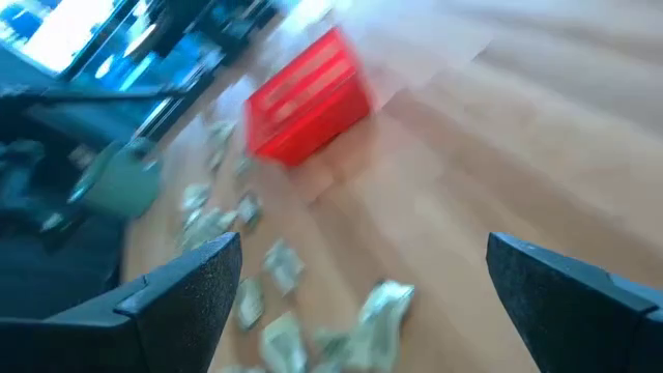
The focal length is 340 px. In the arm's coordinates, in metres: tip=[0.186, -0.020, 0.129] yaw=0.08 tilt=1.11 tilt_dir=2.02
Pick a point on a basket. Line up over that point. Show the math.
Basket: pixel (312, 109)
Where the gripper would land: (495, 333)
Gap right in the picture ≈ -0.107 m
Gap up in the picture ≈ 0.217 m
Picture right, in the arm's axes = (cos(yaw), sin(yaw)) = (cos(0.08), sin(0.08)) = (0.997, 0.080)
Picture up, in the arm's axes = (-sin(yaw), cos(yaw)) = (-0.080, 0.997)
Move = gap right × picture right + gap up × picture up = -0.107 × (0.997, 0.080) + 0.217 × (-0.080, 0.997) = (-0.124, 0.208) m
Goal = tip + move = (0.186, -0.020) + (-0.124, 0.208) = (0.062, 0.188) m
Length of the move = √((-0.124)² + 0.208²) = 0.242 m
Already lined up (within 0.02 m)? 0.242 ≥ 0.02, so no
